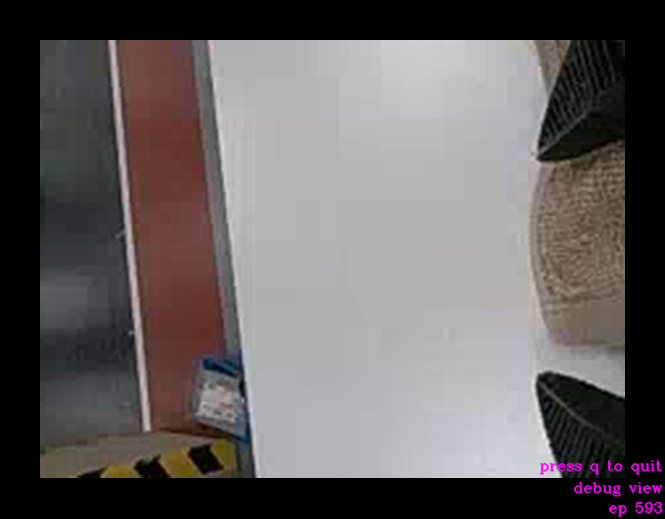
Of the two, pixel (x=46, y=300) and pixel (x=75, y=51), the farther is pixel (x=46, y=300).
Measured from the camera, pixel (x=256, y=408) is 0.38m away.
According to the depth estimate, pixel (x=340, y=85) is 0.31m from the camera.
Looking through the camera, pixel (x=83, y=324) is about 3.65m away.
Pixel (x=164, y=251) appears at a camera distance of 2.56m.
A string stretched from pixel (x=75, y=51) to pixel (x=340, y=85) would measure 3.88m.
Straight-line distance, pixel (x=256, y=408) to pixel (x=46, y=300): 4.66m.
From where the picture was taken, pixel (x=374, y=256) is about 0.30m away.
